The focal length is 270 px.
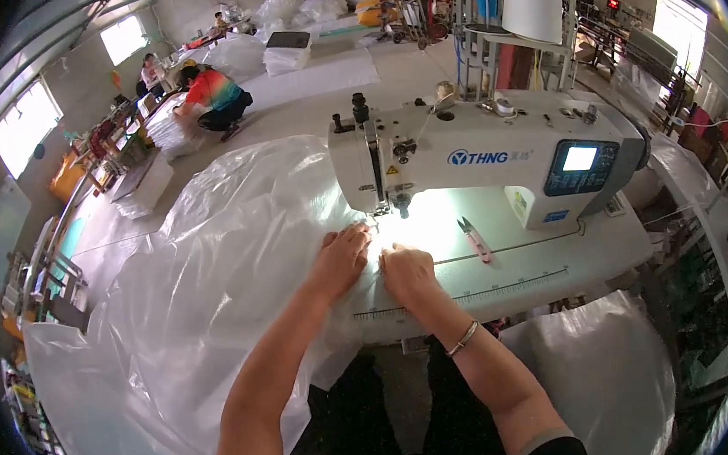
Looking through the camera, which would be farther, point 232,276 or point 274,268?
point 274,268

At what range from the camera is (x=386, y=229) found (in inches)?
18.78

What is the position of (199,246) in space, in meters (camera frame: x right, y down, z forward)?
(-0.241, 0.028, 0.337)

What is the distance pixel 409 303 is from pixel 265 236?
25.4 centimetres

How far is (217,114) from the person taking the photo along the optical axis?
1.904m

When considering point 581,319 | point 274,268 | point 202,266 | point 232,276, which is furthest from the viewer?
point 581,319

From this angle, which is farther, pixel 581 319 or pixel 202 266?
pixel 581 319

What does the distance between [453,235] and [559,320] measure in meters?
0.491

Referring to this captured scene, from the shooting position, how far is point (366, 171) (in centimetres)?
32.1

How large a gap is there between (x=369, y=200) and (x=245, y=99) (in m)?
2.218

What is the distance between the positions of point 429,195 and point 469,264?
6.45 inches

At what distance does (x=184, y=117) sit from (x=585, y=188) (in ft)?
8.498

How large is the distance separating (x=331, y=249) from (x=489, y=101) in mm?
317

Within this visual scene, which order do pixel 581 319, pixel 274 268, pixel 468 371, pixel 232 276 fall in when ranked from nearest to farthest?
pixel 468 371
pixel 232 276
pixel 274 268
pixel 581 319

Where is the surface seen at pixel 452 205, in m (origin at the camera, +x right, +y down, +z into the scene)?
(0.167, -0.042, 0.485)

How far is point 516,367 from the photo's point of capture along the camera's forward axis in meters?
0.269

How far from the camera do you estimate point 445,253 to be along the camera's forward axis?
0.428 metres

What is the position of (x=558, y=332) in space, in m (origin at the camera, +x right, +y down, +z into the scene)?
(0.549, 0.299, 0.562)

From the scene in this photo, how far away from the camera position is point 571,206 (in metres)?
0.406

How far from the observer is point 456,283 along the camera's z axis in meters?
0.399

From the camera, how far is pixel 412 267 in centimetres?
37.5

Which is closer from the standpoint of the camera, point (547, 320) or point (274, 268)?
point (274, 268)

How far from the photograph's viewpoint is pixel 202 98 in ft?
6.116
